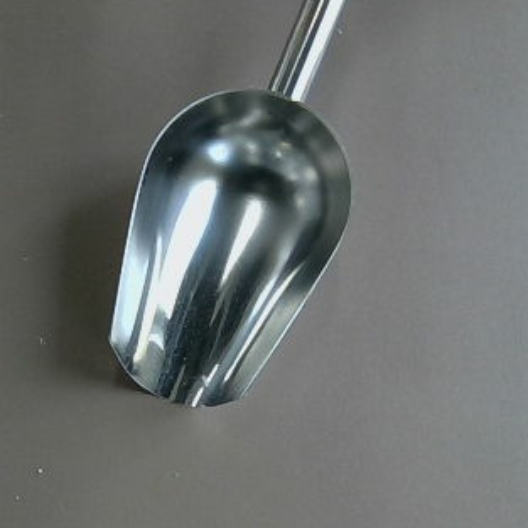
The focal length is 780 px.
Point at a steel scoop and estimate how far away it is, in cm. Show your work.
Pixel: (233, 248)
Edge pixels: (151, 149), (349, 198)
Span in the image = √((349 − 151)² + (198 − 149)²) = 204 px
Actual span ≈ 9.4 cm
Depth = focal length × actual span / span in the image = 780 × 9.4 / 204 = 35.9 cm
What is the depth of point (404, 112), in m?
0.409
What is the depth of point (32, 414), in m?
0.380
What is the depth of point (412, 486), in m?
0.377
